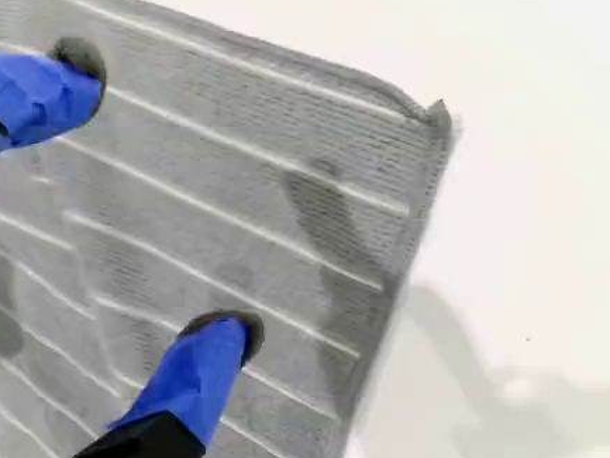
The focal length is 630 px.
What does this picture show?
Two blue-covered gripper fingers are touching a grey cloth with white stripes that lies on a white surface.
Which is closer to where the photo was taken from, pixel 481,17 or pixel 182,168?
Should be pixel 481,17.
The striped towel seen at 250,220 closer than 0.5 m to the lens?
Yes
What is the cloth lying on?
The cloth is on a plain white surface.
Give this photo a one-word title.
Cloth
